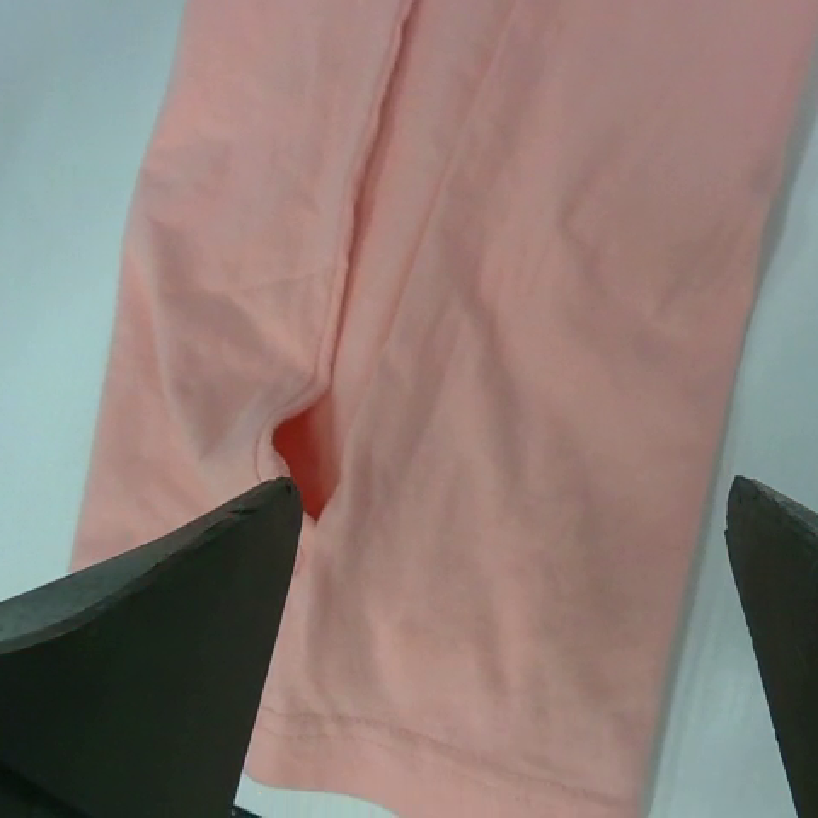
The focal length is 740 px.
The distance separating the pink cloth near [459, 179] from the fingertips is 0.142 m.
